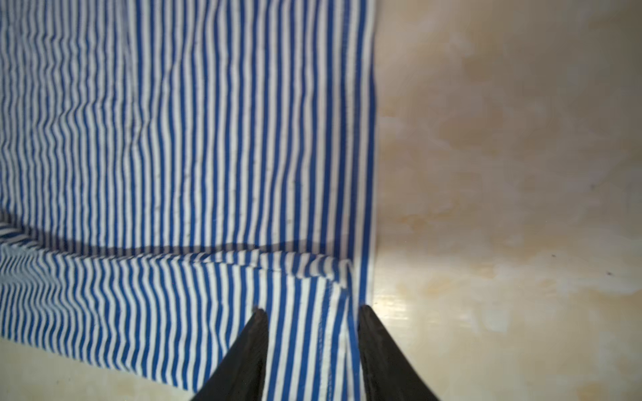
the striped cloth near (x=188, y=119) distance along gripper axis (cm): 10.7
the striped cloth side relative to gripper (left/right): left
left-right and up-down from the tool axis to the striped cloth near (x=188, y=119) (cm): 8.8 left and 5.8 up
